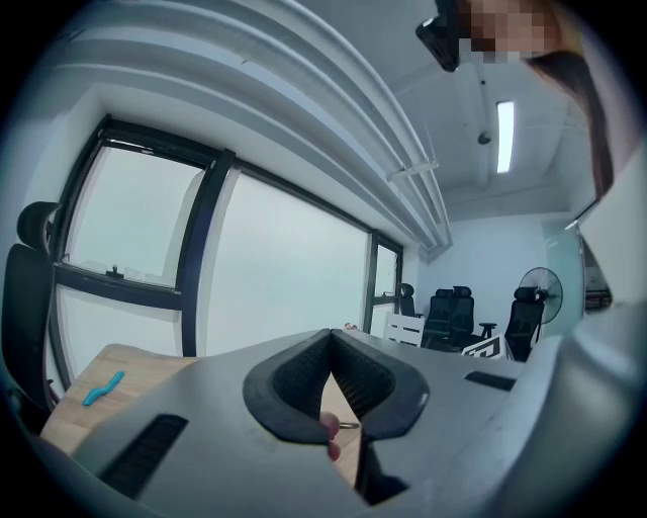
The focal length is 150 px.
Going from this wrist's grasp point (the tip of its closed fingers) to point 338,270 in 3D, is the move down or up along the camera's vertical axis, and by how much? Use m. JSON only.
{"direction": "down", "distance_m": 0.074}

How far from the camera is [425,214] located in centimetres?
160.6

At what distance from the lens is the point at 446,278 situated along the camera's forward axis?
2421 mm

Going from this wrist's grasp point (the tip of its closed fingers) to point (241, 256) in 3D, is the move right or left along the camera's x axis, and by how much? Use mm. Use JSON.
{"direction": "left", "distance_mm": 537}

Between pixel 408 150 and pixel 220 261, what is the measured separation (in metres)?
1.374

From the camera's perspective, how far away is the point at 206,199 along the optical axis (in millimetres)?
668

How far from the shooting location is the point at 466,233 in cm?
227.1

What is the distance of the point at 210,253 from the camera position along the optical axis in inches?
30.27

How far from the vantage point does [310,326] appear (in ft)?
3.980

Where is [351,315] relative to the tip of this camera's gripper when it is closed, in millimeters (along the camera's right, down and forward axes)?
(269, 564, 1440)

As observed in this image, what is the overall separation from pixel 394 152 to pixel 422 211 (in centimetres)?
93.7

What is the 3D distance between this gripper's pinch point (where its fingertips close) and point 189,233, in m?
0.883

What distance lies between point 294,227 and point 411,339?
1357mm

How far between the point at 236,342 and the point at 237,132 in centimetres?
123.0

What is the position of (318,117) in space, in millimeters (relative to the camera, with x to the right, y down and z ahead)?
(-37, -822, 713)

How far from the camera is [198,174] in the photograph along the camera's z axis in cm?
66.0

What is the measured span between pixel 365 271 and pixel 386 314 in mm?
547

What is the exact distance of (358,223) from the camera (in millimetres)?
1591

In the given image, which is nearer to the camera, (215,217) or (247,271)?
(215,217)

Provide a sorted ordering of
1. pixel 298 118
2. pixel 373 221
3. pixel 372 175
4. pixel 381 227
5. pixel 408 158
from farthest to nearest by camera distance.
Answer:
pixel 381 227 > pixel 373 221 > pixel 372 175 > pixel 408 158 > pixel 298 118

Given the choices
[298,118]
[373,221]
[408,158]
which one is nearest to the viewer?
[298,118]

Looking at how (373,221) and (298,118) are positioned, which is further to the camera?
(373,221)

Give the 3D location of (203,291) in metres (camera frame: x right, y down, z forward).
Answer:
(-0.703, 0.201, 0.735)

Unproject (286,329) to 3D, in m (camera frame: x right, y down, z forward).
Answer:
(-0.292, 0.547, 1.073)

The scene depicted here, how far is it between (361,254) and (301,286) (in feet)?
2.675

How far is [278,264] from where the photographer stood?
3.451 feet

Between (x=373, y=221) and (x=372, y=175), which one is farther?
(x=373, y=221)
